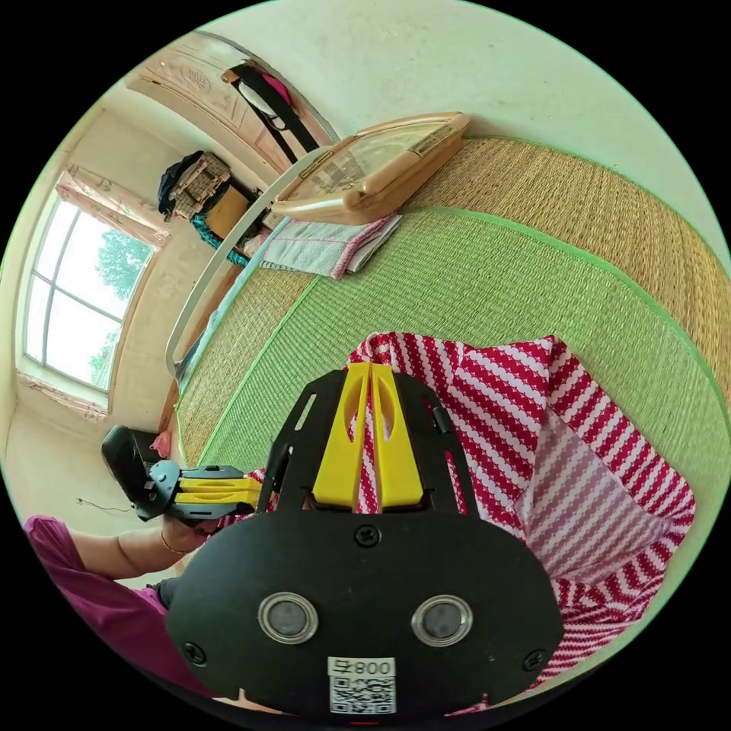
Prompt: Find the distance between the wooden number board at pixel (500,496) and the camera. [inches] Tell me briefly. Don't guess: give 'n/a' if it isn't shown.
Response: n/a

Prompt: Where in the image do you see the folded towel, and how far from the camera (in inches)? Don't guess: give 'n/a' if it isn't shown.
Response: (327,251), 11.4 inches

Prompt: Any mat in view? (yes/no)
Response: Yes.

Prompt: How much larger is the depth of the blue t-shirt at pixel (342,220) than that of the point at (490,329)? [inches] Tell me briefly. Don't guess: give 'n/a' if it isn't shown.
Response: n/a

